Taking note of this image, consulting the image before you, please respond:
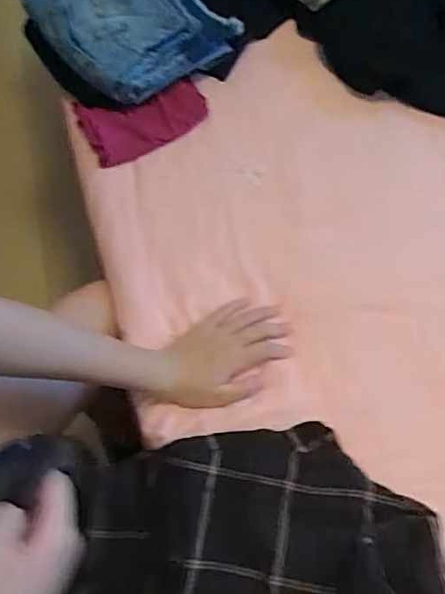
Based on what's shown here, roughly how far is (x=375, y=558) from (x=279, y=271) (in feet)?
1.007

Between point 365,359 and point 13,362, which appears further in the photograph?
point 365,359

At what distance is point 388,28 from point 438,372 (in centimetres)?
54.7

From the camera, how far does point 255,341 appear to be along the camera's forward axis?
1.894 feet

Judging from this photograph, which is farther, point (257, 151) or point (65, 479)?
point (257, 151)

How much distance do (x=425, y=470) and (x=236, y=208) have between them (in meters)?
0.365

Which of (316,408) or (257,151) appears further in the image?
(257,151)

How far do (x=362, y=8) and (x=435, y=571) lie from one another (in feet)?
2.447

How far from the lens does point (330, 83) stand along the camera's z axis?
0.775 m

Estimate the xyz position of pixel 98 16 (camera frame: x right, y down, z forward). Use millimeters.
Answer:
(-165, -374, 702)

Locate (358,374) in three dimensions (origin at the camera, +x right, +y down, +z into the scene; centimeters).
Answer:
(14.5, 8.2, 57.4)

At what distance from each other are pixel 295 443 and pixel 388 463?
9.5cm

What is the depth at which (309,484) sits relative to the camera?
0.504 meters

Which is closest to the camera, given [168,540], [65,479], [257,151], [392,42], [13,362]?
[65,479]

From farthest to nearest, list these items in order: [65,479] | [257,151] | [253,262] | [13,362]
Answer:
1. [257,151]
2. [253,262]
3. [13,362]
4. [65,479]

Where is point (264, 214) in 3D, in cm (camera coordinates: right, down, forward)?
(5.4, -10.4, 67.2)

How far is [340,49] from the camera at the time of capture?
0.832m

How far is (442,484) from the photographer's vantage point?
0.520m

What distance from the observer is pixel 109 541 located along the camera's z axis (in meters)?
0.537

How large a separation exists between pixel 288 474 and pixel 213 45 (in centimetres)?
56.7

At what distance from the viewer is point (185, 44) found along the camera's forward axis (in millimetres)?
715

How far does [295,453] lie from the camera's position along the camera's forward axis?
20.25 inches

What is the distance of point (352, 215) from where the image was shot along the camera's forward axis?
0.668 m
